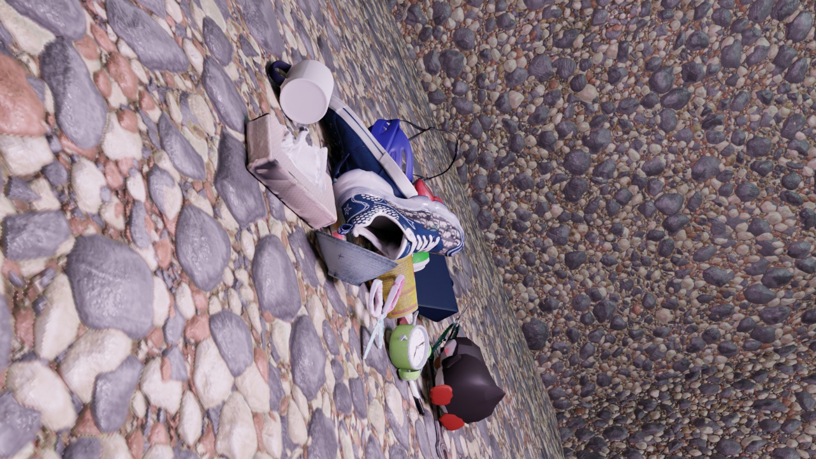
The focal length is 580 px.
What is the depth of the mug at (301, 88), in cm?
98.5
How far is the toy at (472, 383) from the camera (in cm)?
120.1
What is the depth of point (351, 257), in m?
0.870
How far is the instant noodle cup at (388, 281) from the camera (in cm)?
106.8
